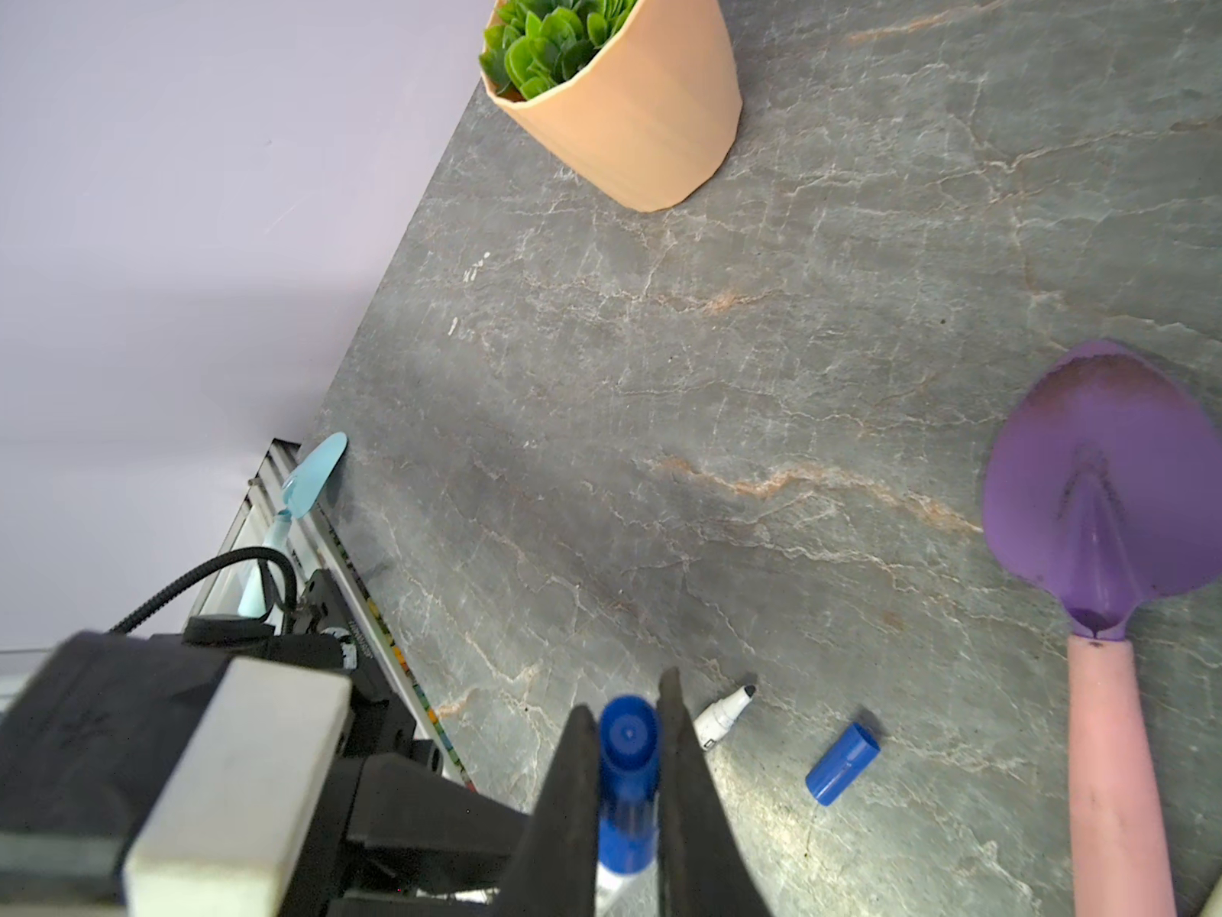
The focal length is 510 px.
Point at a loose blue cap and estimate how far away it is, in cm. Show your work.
Location: (842, 765)
Opposite edges: (812, 795), (869, 733)
Size in pixels = sqrt((869 - 812)^2 + (795 - 733)^2) = 84 px
Actual size: about 3.7 cm
Depth = focal length * actual size / size in pixels = 510 * 3.7 / 84 = 22.5 cm
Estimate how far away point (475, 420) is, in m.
0.430
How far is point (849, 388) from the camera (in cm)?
26.7
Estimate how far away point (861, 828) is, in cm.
22.2
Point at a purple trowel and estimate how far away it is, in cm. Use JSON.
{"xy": [1112, 491], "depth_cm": 18.2}
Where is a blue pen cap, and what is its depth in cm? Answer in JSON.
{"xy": [627, 763], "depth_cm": 8.2}
